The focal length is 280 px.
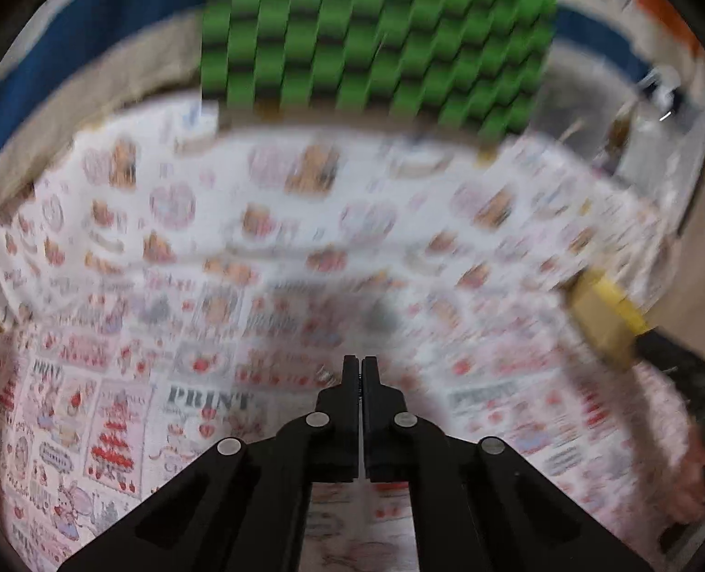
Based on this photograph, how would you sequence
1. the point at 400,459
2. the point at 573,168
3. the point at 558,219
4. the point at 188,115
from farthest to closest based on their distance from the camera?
the point at 558,219 > the point at 573,168 > the point at 188,115 > the point at 400,459

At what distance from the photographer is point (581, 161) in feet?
0.563

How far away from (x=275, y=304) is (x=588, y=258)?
1.055 ft

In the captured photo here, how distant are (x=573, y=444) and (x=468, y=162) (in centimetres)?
21.1

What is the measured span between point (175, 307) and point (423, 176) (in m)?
0.199

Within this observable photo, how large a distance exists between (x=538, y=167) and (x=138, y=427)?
31.2 centimetres

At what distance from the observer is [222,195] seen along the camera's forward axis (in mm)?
154

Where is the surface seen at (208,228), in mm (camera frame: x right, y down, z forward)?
(-96, -39, 168)

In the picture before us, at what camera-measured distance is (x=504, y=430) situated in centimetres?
14.4

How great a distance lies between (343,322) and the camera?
0.197 m

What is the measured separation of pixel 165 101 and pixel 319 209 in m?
0.130

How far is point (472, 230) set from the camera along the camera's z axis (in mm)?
195

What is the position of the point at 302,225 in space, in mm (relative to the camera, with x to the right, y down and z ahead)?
(-32, -39, 178)

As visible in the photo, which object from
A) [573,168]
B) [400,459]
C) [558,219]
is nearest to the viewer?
[400,459]

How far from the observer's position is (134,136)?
0.383 ft

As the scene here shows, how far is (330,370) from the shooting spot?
16.7cm

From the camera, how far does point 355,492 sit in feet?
0.374

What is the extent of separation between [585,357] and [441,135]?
0.235 meters

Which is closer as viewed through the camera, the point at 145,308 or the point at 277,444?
the point at 277,444

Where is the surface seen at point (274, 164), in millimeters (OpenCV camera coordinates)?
(-45, -69, 147)

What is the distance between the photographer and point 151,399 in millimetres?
127

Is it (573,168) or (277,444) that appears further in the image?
(573,168)

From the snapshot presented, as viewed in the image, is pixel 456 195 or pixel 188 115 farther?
pixel 456 195
